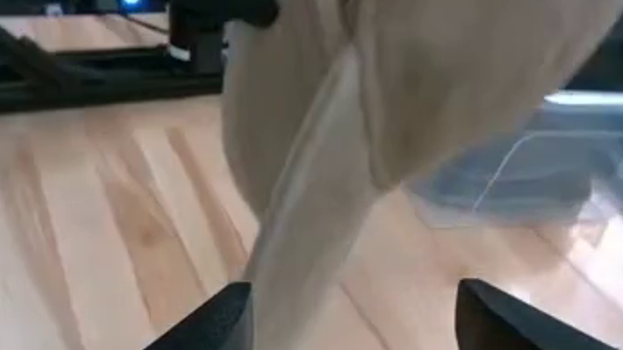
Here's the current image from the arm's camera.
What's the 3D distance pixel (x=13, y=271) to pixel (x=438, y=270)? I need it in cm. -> 31.9 cm
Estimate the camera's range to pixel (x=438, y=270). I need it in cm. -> Roughly 47.6 cm.
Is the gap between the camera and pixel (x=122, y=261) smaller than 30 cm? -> No
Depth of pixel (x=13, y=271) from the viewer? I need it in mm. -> Roughly 393 mm from the viewpoint.
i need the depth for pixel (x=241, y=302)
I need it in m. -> I'd say 0.094 m.
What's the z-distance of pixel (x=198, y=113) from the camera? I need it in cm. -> 58.6 cm, roughly.
